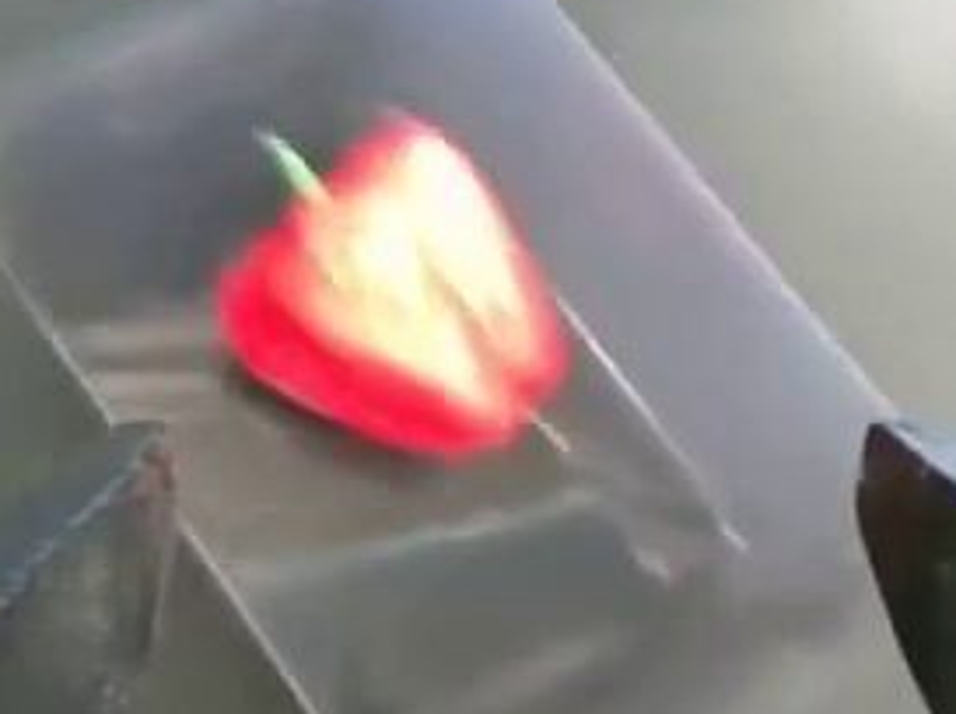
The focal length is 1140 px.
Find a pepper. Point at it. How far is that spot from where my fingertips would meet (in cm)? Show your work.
Where the fingertips would meet: at (556, 491), depth ≈ 10.9 cm
Pepper: at (386, 299), depth ≈ 25.2 cm
Forward = object depth - fingertip depth = 25.2 - 10.9 = 14.3 cm
Right of the fingertips ≈ -2.4 cm
Down from the fingertips ≈ -1.8 cm
Total distance = √(forward² + right² + down²) = √(14.3² + (-2.4)² + (-1.8)²) = 14.6 cm
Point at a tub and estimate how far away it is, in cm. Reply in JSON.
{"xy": [688, 456], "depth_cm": 32.2}
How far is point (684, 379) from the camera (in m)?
0.330
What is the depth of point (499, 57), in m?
0.356
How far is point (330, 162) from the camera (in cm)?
32.7
